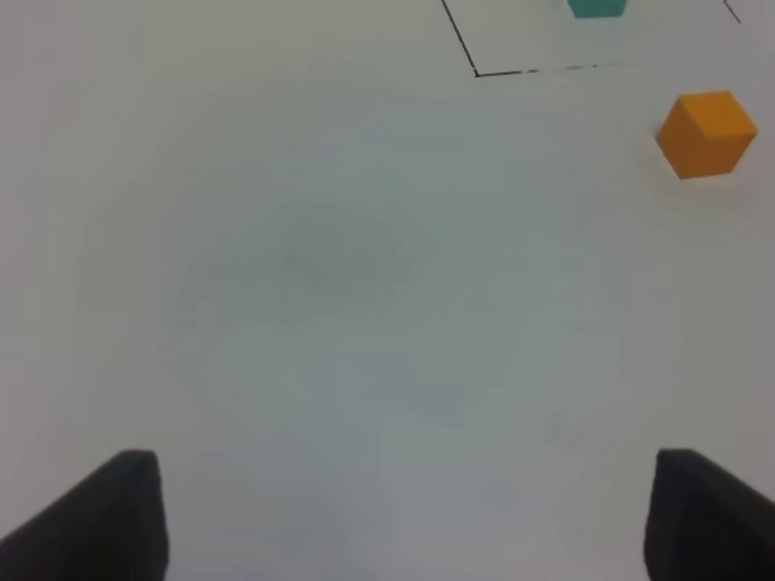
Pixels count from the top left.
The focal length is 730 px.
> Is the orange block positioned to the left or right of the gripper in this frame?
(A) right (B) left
(A)
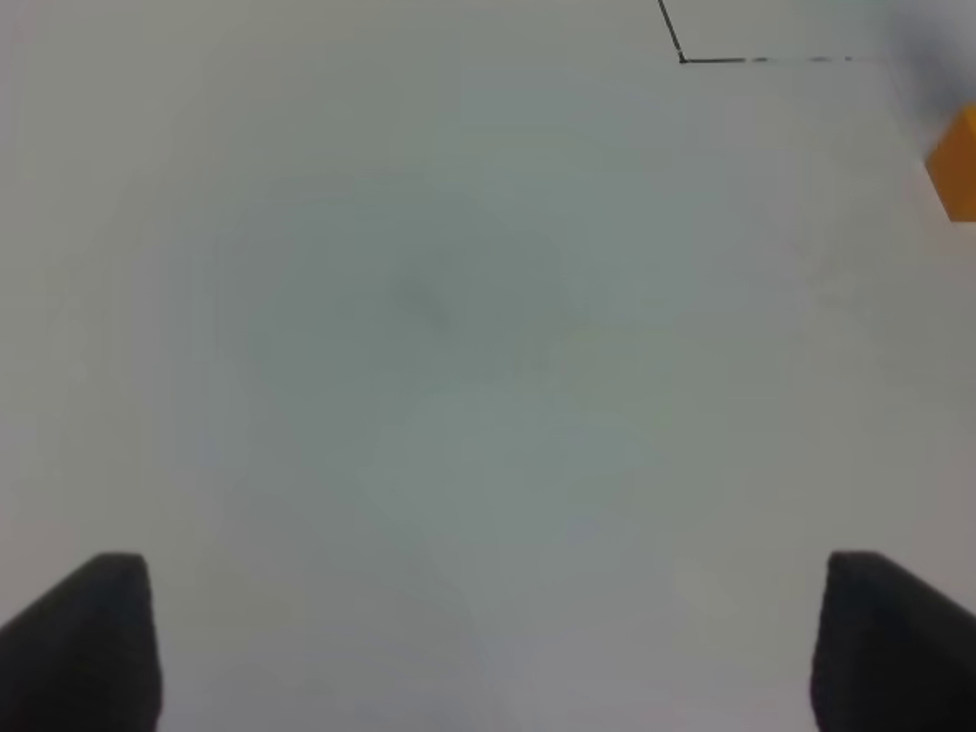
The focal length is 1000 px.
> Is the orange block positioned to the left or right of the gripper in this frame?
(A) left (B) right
(B)
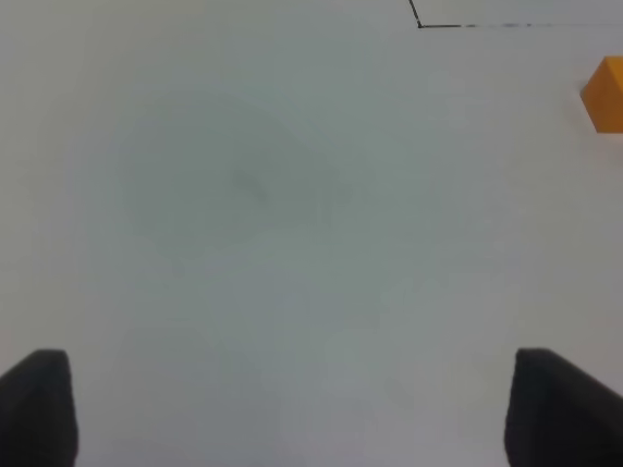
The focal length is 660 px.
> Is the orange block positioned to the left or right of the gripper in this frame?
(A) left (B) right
(B)
